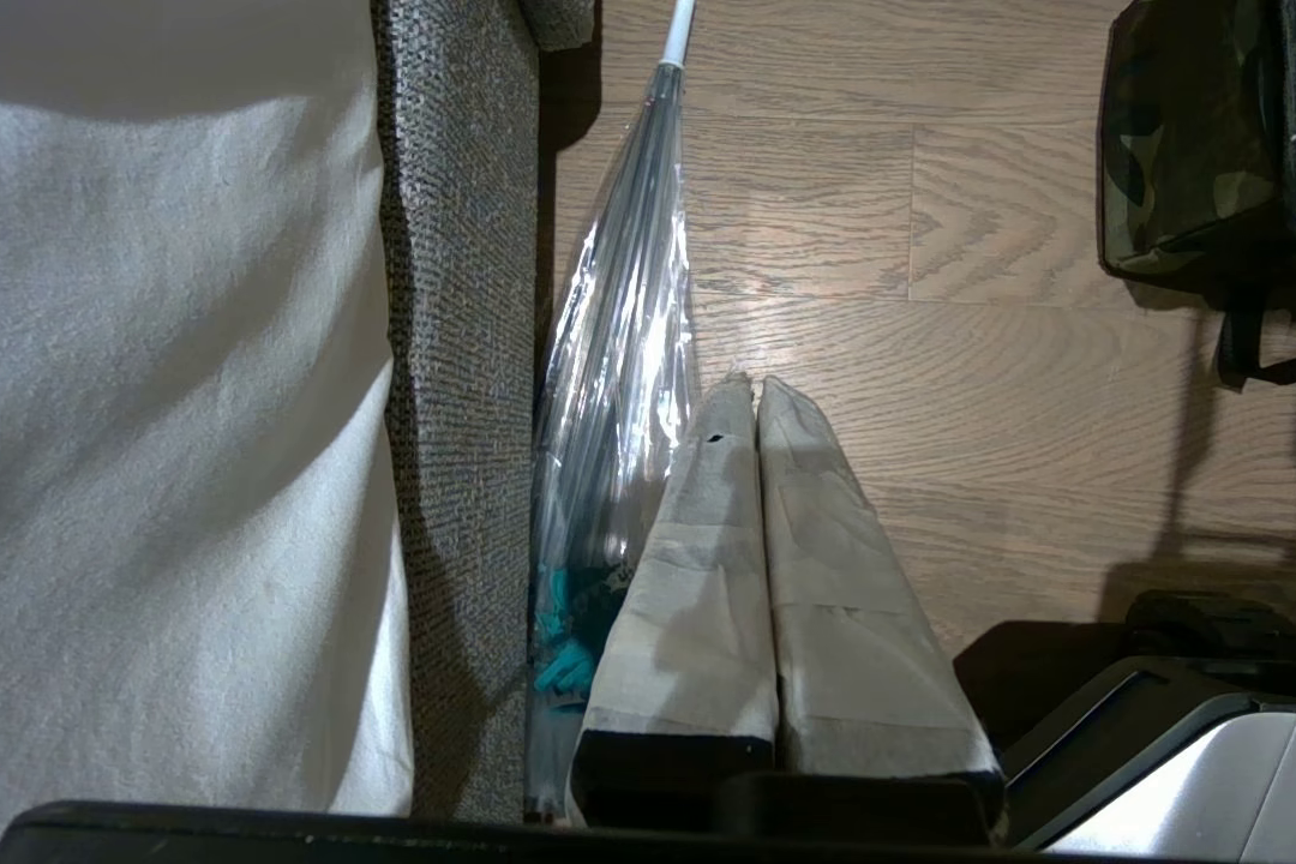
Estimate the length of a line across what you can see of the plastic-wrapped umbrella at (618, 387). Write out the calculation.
True size ≈ 47.8 cm
Edges: (525, 806), (680, 110)
Apparent size = sqrt((680 - 525)^2 + (806 - 110)^2) = 713 px
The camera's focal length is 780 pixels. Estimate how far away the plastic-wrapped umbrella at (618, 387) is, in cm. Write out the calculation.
Distance = focal length * true size / apparent size = 780 * 47.8 / 713 = 52.3 cm
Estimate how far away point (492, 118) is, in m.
0.356
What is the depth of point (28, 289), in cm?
11.6
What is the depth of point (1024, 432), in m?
0.577
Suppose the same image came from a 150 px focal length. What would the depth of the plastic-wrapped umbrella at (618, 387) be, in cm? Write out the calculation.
Distance = focal length * true size / apparent size = 150 * 47.8 / 713 = 10.1 cm
